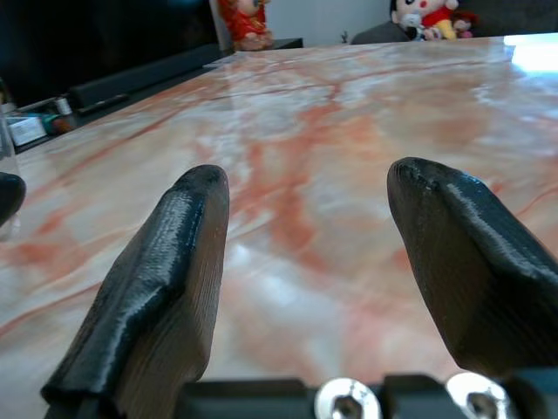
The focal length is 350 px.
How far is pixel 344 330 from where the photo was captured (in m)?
0.160

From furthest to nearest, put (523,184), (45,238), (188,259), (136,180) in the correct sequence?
(136,180)
(45,238)
(523,184)
(188,259)

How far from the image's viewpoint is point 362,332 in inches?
6.21

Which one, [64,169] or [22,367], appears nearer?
[22,367]

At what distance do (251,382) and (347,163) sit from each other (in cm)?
25.8

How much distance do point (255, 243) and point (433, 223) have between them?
16.1 cm

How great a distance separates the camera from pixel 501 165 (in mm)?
259

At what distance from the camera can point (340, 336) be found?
15.8 cm

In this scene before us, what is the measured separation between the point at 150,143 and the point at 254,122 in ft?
0.419

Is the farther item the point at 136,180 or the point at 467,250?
the point at 136,180

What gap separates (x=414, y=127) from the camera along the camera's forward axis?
33.7 centimetres

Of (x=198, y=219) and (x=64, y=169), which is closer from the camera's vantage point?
(x=198, y=219)

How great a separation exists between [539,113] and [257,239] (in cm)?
29.4

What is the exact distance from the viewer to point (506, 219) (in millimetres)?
63

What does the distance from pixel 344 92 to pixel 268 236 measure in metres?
0.308

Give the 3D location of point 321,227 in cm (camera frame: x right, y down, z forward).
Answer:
(3.0, 1.5, 22.8)

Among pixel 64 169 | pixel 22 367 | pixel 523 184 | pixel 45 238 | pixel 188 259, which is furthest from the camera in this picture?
pixel 64 169

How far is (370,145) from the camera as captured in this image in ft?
1.053

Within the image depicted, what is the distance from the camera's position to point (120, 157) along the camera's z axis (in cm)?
40.4

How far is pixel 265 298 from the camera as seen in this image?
0.605 feet

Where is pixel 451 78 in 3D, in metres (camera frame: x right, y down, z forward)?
(0.228, -0.163, 0.453)

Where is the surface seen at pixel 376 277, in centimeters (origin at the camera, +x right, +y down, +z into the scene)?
(5.3, 3.8, 18.4)

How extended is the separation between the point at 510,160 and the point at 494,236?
250 millimetres
